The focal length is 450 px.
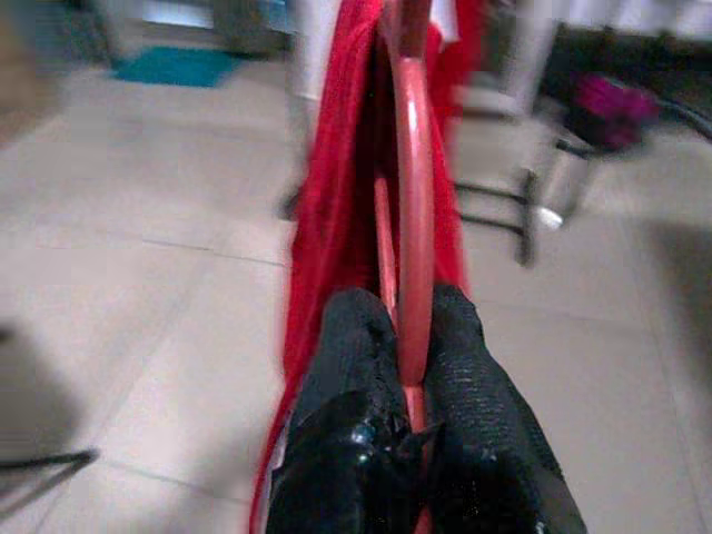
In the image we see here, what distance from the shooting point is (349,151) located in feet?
0.38

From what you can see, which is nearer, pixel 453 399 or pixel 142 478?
pixel 453 399

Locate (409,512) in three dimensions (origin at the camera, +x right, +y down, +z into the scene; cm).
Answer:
(0.7, 3.2, 5.7)

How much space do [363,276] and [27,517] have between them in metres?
0.97

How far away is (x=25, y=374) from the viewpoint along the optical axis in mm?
924

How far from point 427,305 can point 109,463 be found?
0.96 m

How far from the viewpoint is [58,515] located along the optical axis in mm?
773

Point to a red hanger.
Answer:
(413,239)

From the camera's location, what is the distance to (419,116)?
0.07 m

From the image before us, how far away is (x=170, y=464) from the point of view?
2.685 feet

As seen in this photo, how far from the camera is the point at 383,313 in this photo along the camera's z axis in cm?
7.7

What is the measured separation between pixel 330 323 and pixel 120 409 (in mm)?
974

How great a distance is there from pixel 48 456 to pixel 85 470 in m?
0.08

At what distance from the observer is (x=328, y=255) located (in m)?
0.12

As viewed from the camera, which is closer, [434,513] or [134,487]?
[434,513]

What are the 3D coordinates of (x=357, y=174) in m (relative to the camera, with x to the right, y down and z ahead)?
(0.000, -0.023, 0.117)

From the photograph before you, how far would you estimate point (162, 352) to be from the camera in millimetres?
957

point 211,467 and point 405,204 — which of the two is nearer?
point 405,204
